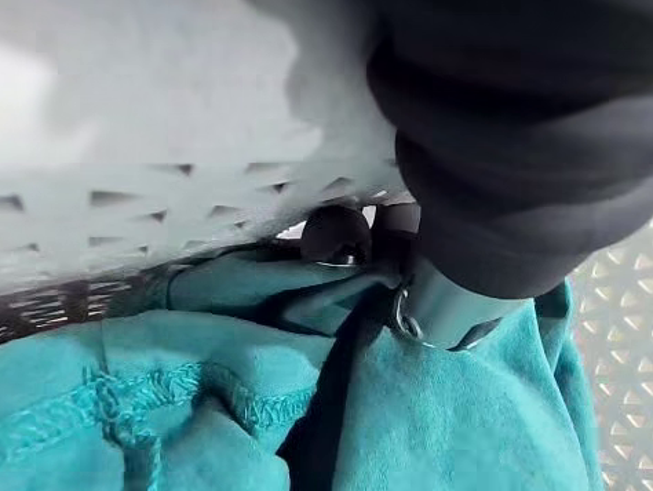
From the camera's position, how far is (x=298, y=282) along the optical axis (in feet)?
0.323

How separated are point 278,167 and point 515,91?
0.039 meters

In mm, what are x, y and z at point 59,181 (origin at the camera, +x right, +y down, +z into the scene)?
(-39, -9, 64)

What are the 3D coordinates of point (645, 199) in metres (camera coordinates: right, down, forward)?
(0.049, -0.007, 0.061)

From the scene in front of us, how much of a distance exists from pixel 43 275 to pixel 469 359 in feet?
0.322

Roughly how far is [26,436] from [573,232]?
100 millimetres

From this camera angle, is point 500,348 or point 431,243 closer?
point 431,243

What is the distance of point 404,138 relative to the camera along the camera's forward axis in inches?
2.73

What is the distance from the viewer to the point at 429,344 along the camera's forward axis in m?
0.100

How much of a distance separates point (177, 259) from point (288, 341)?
0.034 metres

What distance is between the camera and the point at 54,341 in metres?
0.090

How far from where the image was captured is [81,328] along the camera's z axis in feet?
0.310

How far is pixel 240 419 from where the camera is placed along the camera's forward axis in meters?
0.086

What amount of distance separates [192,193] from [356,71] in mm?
35

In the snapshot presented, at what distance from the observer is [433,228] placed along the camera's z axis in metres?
0.074

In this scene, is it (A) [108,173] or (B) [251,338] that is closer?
(A) [108,173]

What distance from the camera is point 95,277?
0.103 meters

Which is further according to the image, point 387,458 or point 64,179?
point 387,458

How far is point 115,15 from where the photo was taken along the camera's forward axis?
44mm

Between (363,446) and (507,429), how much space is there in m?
0.036

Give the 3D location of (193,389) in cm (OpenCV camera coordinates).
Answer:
(-2.7, 3.0, 8.8)
